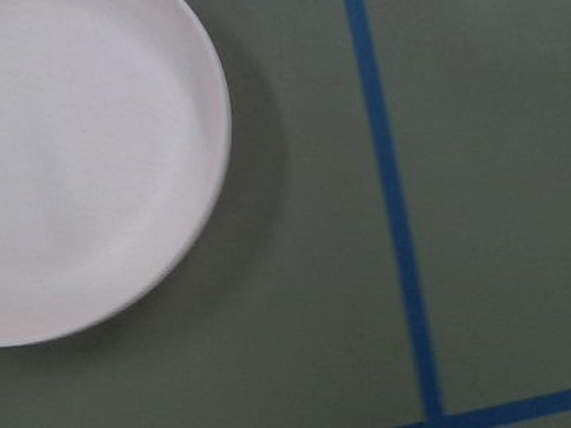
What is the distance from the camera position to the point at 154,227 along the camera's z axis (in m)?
0.326

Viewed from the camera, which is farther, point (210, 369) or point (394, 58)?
point (394, 58)

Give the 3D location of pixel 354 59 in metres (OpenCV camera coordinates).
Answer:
(0.036, -0.079, 0.348)

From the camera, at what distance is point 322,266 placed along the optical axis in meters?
0.332

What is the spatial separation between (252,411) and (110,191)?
12.9cm

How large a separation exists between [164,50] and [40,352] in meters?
0.160

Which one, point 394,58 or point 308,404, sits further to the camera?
point 394,58

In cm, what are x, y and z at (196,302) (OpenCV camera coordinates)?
(-4.4, 4.4, 32.9)

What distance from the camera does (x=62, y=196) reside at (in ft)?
1.088

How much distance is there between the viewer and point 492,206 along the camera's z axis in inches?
13.23

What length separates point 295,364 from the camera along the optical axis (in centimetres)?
32.6

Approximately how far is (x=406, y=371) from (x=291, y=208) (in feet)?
0.324

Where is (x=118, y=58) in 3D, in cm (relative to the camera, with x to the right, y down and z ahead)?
(-8.4, -7.8, 34.0)

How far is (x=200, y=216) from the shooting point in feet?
1.047

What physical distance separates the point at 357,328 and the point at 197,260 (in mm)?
86

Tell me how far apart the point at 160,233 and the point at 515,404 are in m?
0.193

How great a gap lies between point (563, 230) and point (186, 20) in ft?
0.698

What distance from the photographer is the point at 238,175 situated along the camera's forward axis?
1.105 feet

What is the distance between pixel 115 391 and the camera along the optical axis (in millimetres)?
323

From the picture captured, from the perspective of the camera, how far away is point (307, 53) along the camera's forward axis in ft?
1.141
